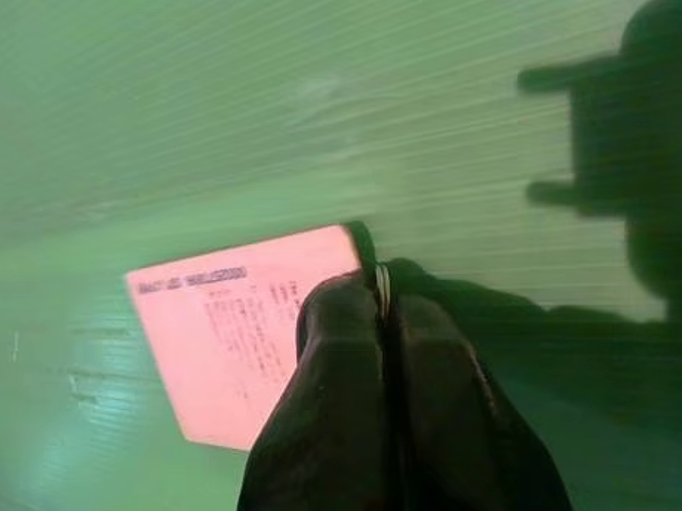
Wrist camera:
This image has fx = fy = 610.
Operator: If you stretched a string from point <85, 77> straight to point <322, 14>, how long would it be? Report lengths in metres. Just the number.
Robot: 0.080
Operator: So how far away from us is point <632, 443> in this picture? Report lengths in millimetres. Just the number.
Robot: 94
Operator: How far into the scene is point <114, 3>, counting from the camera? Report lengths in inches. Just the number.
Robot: 5.5
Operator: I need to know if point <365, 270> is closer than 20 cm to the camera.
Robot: Yes
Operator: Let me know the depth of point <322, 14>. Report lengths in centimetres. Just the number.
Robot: 10.6
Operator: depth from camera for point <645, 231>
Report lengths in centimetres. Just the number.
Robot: 8.5
